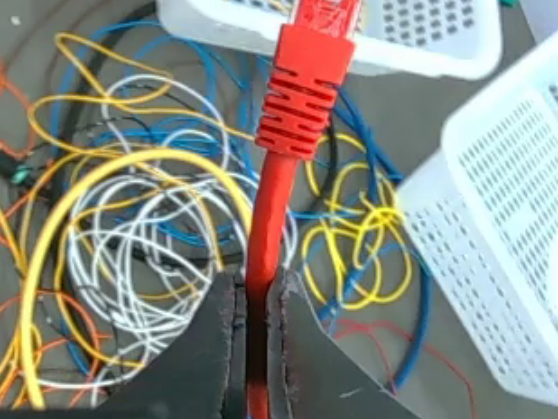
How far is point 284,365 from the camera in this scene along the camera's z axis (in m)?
0.095

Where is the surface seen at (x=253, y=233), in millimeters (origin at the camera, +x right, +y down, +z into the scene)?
(-5, 5, 131)

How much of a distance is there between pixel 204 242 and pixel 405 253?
188 mm

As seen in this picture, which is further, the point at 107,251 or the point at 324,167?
the point at 324,167

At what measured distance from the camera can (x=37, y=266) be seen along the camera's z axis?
1.241 ft

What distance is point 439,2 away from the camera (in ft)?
1.815

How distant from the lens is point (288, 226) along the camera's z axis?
509mm

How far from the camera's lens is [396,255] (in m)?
0.569

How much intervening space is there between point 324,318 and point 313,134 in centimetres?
39.4

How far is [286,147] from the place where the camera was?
4.90 inches

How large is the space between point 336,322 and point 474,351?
0.473 ft

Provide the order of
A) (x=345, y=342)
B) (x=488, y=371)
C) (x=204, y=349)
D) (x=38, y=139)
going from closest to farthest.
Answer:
1. (x=204, y=349)
2. (x=38, y=139)
3. (x=345, y=342)
4. (x=488, y=371)

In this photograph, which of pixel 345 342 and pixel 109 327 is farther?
pixel 345 342

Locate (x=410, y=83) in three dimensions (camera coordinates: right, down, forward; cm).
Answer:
(11.8, -11.3, 63.9)

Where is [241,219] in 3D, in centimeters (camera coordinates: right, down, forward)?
(-2.6, 0.7, 47.8)

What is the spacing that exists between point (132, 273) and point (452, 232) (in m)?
0.233

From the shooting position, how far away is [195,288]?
0.452 metres

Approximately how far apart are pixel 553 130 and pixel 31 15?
21.19 inches

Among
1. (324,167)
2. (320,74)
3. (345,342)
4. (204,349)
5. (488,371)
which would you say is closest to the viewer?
(204,349)

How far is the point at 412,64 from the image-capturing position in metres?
0.471

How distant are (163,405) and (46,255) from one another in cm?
34.3

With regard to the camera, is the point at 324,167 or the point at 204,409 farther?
the point at 324,167

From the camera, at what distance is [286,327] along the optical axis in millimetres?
109
